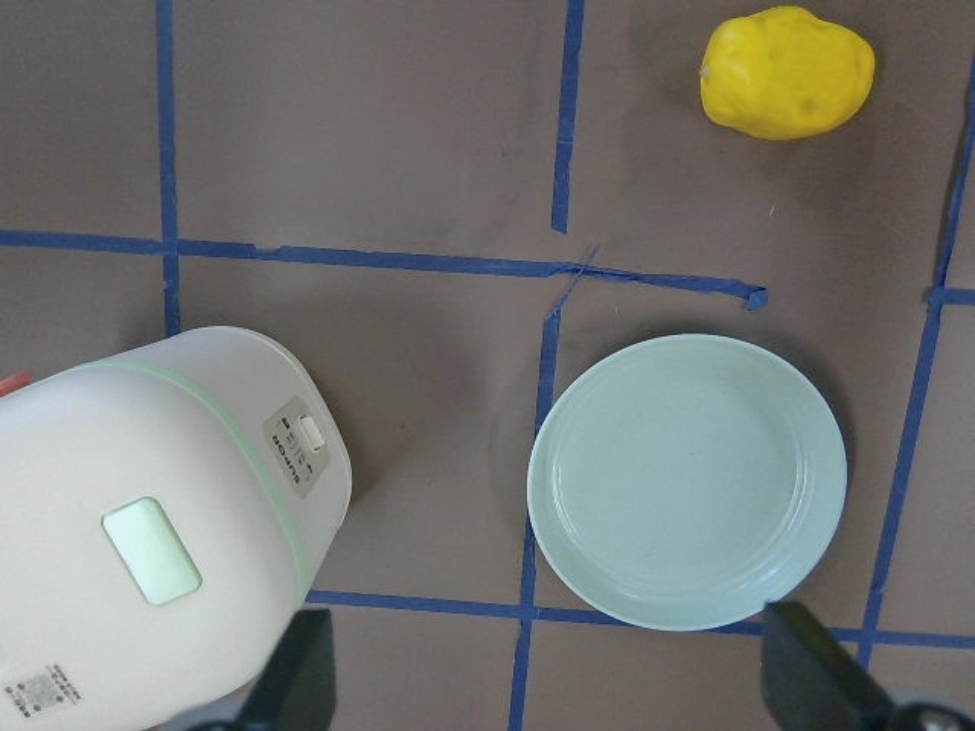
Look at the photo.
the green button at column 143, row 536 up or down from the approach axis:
down
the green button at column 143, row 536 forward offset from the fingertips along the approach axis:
12.7 centimeters
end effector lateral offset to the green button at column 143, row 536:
15.5 centimeters left
